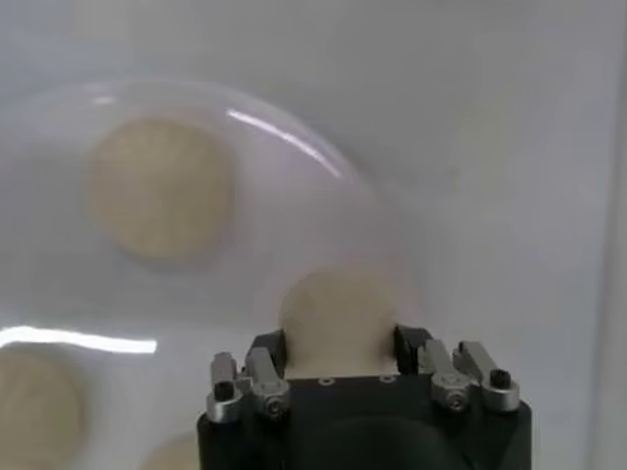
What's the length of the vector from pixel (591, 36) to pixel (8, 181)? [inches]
approx 19.8 in

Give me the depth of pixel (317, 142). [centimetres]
32.2 cm from the camera.

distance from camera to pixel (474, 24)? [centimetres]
It's 36.7 cm away.

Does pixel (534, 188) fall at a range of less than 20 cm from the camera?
No.

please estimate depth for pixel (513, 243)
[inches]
It's about 14.4 in away.

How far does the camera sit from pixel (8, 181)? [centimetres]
Somewhere near 26.0 cm.

